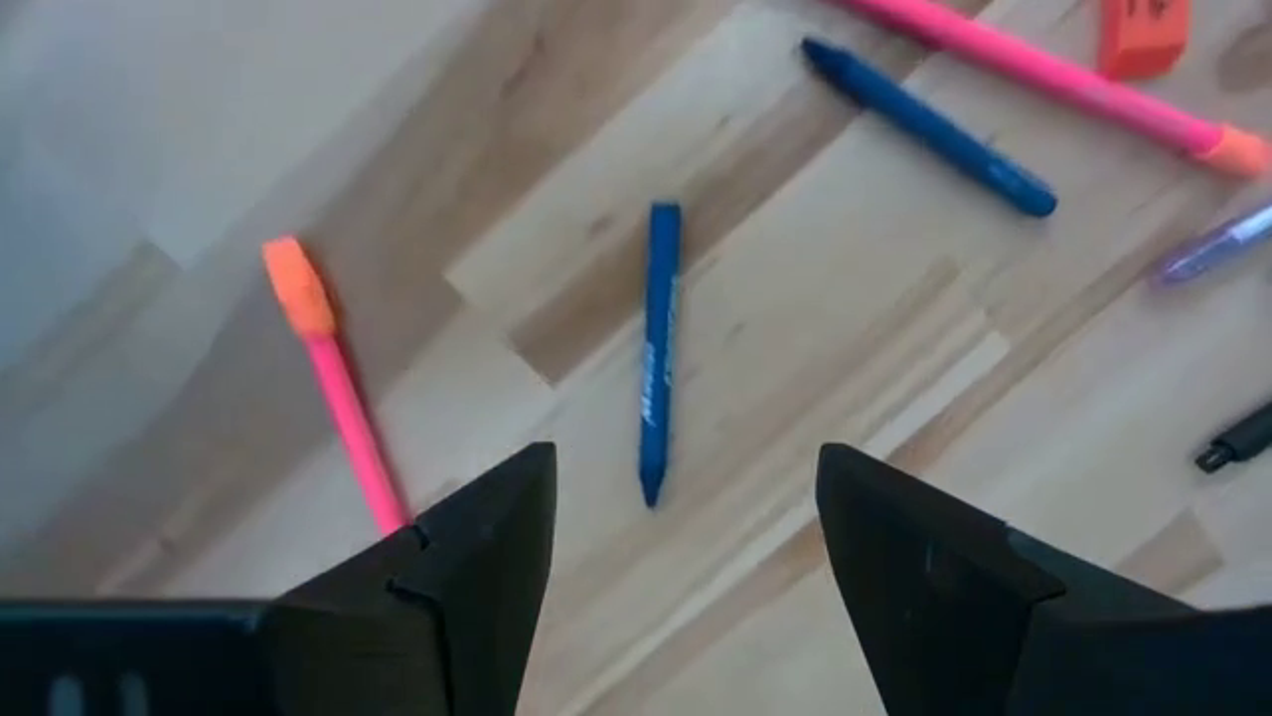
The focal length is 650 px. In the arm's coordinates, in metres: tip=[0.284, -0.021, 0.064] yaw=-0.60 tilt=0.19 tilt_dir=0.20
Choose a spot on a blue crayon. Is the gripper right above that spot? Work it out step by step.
Blue crayon: at (652, 349)
Going straight down, the gripper lands at: (642, 376)
Error right in the image ≈ 0.003 m
Error up in the image ≈ 0.008 m
Image right, in the arm's axes = (cos(yaw), sin(yaw)) = (cos(-0.60), sin(-0.60)) = (0.825, -0.565)
Image up, in the arm's axes = (-sin(yaw), cos(yaw)) = (0.565, 0.825)
Move = error right · image right + error up · image up = 0.003 · (0.825, -0.565) + 0.008 · (0.565, 0.825) = (0.007, 0.005) m
Goal = tip + move = (0.284, -0.021) + (0.007, 0.005) = (0.291, -0.016) m
Length of the move = √(0.007² + 0.005²) = 0.009 m
Lined up (within 0.02 m)? 0.009 < 0.02, so yes
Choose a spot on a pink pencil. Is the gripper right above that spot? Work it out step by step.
Pink pencil: at (342, 394)
Going straight down, the gripper lands at: (642, 376)
Error right in the image ≈ -0.080 m
Error up in the image ≈ -0.002 m
Image right, in the arm's axes = (cos(yaw), sin(yaw)) = (cos(-0.60), sin(-0.60)) = (0.825, -0.565)
Image up, in the arm's axes = (-sin(yaw), cos(yaw)) = (0.565, 0.825)
Move = error right · image right + error up · image up = -0.080 · (0.825, -0.565) + (-0.002) · (0.565, 0.825) = (-0.067, 0.044) m
Goal = tip + move = (0.284, -0.021) + (-0.067, 0.044) = (0.217, 0.023) m
Length of the move = √((-0.067)² + 0.044²) = 0.080 m
Lined up (within 0.02 m)? 0.080 ≥ 0.02, so no
